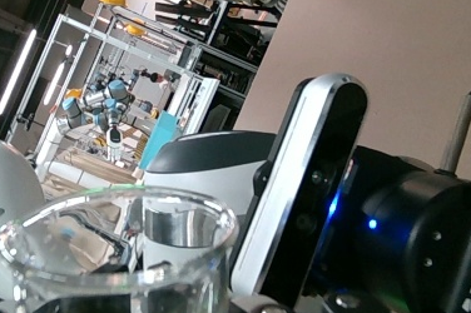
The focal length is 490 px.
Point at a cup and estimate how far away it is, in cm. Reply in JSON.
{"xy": [139, 298], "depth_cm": 9.5}
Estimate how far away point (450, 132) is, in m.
0.427
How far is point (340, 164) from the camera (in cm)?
17.5
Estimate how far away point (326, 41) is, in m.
0.873
